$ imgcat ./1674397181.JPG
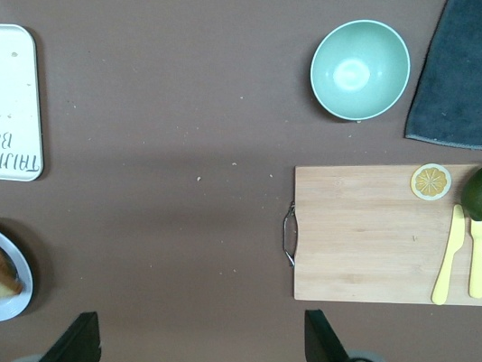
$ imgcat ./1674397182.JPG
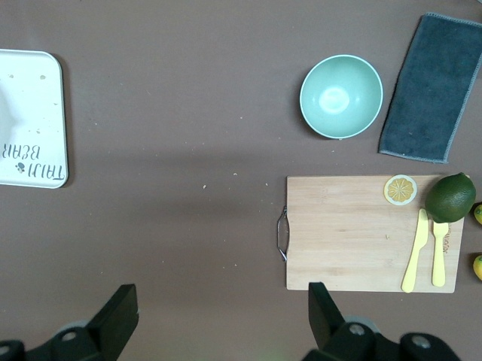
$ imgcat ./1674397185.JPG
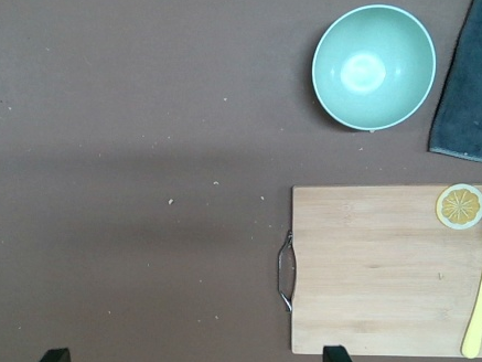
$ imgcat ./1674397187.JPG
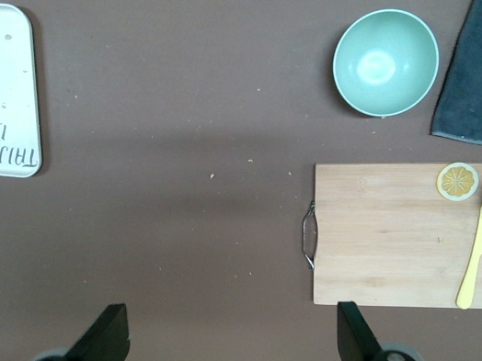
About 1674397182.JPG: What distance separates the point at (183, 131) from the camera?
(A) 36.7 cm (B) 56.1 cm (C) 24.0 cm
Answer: (B)
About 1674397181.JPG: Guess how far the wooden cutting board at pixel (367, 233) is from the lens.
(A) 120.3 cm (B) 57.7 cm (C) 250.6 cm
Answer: (B)
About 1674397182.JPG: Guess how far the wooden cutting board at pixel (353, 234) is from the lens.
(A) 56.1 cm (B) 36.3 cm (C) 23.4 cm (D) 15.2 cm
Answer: (A)
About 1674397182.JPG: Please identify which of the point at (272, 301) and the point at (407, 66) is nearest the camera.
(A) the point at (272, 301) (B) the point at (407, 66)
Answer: (B)
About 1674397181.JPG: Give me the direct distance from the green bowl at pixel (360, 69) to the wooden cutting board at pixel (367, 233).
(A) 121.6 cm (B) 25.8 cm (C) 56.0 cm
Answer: (B)
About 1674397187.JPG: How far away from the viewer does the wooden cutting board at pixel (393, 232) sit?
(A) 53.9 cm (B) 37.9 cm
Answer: (A)
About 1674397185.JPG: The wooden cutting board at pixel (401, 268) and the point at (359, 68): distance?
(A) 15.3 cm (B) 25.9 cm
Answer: (B)
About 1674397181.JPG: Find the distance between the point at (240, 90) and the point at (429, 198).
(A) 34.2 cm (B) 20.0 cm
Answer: (A)
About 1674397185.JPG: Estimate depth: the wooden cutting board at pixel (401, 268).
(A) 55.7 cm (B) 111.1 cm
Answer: (A)
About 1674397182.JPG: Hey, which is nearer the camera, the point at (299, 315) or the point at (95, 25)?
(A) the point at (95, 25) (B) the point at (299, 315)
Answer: (A)
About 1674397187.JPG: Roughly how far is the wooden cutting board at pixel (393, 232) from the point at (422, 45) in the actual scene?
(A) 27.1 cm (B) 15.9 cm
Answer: (A)
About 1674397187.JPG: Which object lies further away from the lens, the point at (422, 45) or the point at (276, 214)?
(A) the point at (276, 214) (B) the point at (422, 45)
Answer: (A)
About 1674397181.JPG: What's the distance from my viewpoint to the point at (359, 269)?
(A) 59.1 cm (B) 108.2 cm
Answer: (A)
